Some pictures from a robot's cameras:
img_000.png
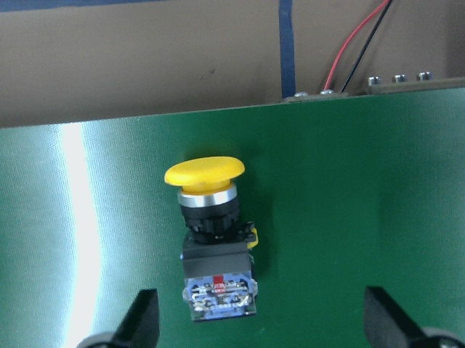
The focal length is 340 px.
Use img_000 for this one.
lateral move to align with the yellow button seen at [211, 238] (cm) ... left 2.3
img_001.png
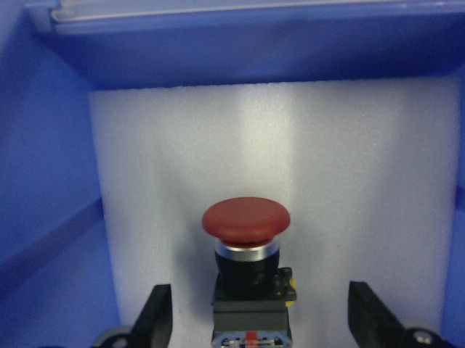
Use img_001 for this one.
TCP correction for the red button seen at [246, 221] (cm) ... left 0.6 and up 3.8
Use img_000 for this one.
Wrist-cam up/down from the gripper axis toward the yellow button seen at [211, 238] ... up
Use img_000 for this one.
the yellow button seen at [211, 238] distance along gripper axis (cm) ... 0.9
